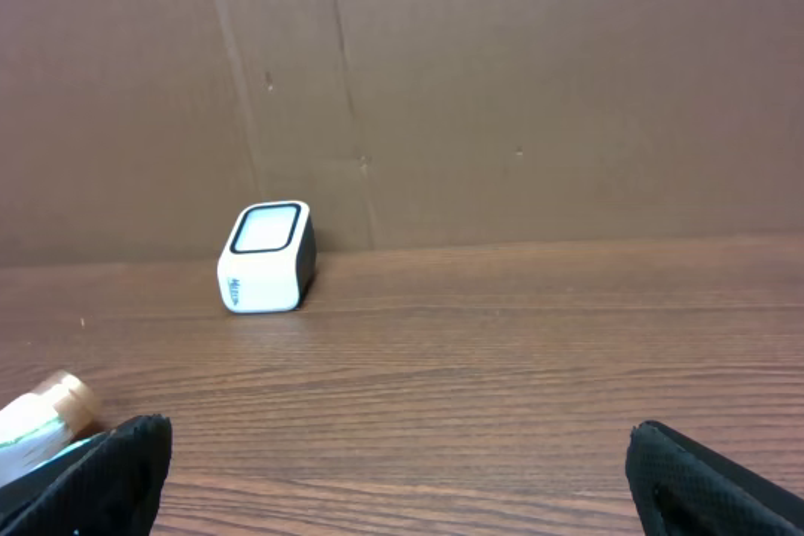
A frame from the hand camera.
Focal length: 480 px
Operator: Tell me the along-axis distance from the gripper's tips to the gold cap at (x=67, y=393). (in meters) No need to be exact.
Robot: 0.21
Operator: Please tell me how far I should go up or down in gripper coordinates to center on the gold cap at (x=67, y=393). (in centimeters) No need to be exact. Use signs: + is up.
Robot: -16
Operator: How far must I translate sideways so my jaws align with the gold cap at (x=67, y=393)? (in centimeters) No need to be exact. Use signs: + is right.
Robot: -25
